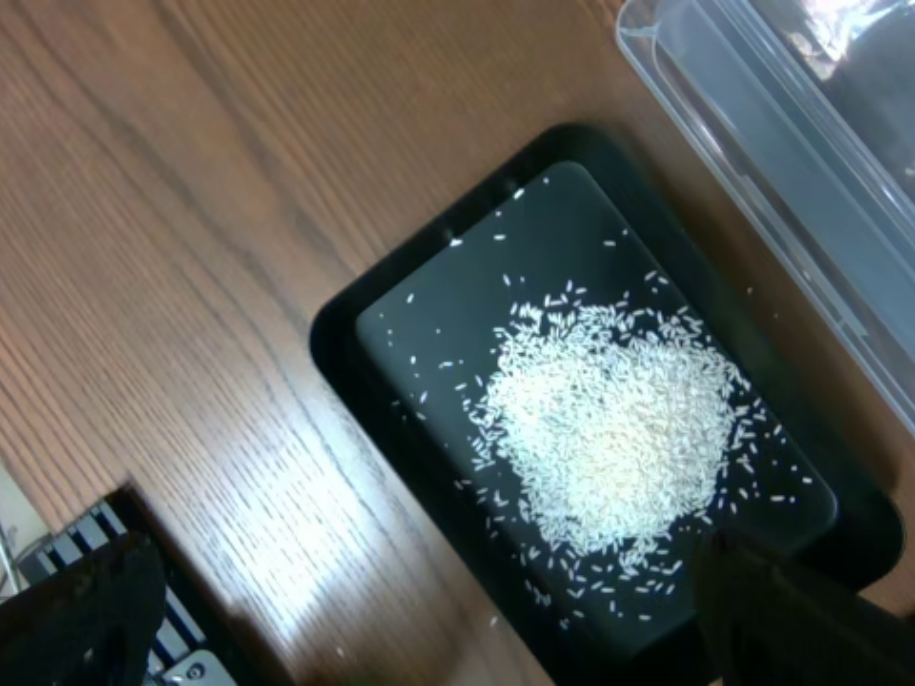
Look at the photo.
the black tray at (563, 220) left-right relation to gripper: right
remaining stroke from the jaw tips to the black tray: 267 mm
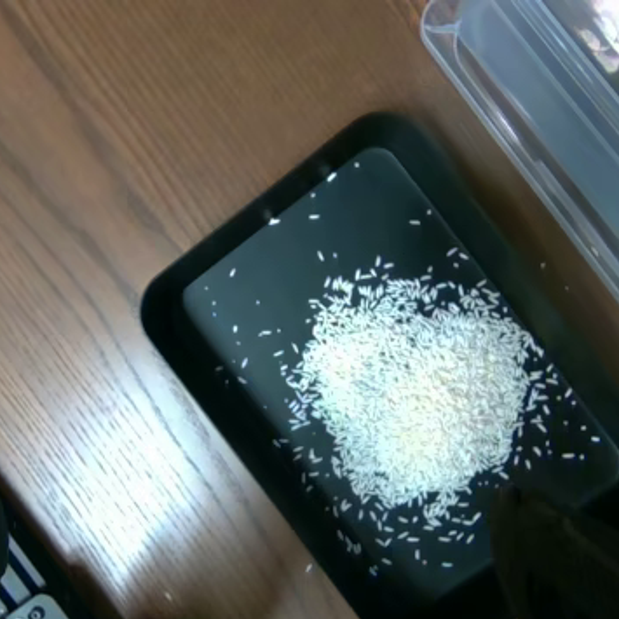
the black tray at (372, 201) left-right relation to gripper: right
remaining stroke from the jaw tips to the black tray: 267 mm
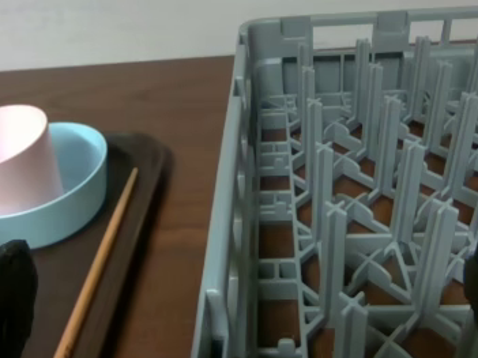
the light blue bowl at (44, 225) left-right relation to gripper: left
remaining stroke from the jaw tips to the light blue bowl at (44, 225): 176 mm
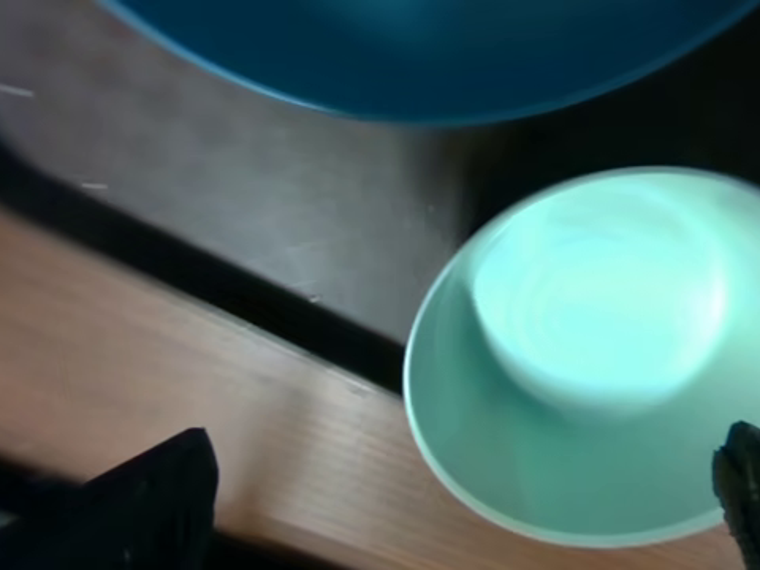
remaining stroke from the jaw tips to the small blue bowl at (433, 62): 78 mm
